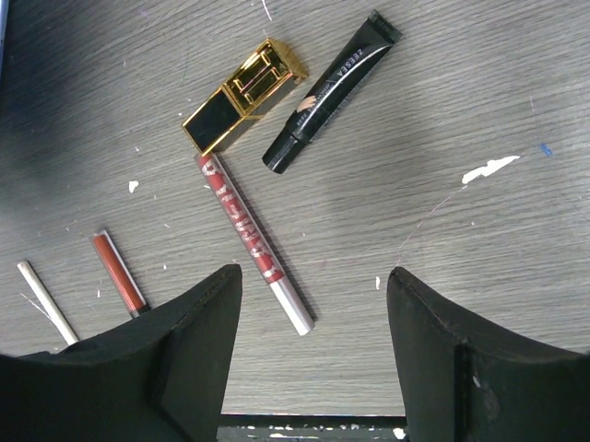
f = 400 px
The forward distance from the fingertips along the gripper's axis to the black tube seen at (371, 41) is eleven centimetres.
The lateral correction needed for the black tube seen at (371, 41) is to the right.
